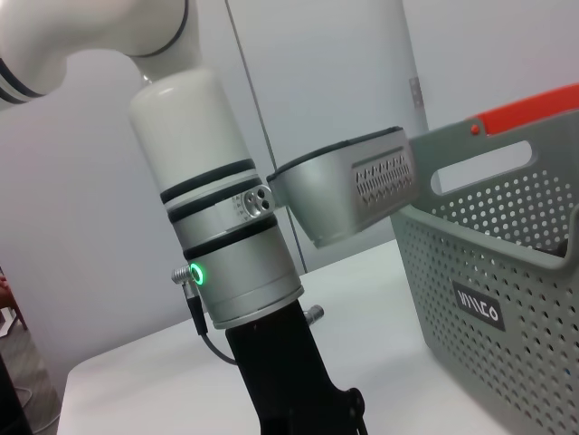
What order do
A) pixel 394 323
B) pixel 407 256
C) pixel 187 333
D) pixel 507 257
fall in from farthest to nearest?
pixel 187 333, pixel 394 323, pixel 407 256, pixel 507 257

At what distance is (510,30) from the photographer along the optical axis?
721mm

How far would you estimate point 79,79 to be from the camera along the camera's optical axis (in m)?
0.76

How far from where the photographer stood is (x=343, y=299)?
2.346ft

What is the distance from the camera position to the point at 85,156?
0.78 metres

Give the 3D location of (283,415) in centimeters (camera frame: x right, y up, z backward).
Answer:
(-0.7, -12.3, -34.4)

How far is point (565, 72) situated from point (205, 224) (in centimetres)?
63.1

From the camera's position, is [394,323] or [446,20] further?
[446,20]

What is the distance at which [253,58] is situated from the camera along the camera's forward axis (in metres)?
0.81

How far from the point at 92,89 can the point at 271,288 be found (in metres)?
0.56

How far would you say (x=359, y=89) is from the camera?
0.85m

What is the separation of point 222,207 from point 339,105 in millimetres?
559

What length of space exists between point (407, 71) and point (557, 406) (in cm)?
62.8

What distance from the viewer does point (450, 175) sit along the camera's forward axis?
34.78 inches

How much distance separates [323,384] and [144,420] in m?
0.31

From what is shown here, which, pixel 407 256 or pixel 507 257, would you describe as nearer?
pixel 507 257

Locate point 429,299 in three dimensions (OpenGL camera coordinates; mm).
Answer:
(114, -69, -470)

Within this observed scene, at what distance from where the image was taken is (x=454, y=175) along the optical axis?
88.1 cm

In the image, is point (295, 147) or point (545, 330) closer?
point (545, 330)

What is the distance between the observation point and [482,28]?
74.2 centimetres

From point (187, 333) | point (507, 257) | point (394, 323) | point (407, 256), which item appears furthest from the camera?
point (187, 333)

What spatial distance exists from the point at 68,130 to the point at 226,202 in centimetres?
53.3

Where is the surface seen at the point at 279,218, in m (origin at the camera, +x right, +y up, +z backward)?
(-0.026, 0.000, -0.877)
